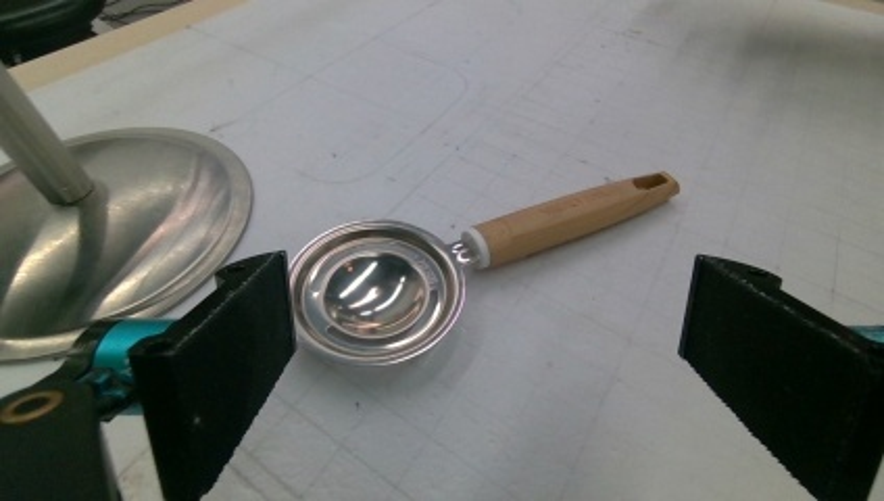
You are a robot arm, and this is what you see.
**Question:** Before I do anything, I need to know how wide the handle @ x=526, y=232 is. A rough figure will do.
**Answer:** Around 2 centimetres across.

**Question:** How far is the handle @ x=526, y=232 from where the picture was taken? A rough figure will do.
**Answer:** The depth is 20 centimetres.

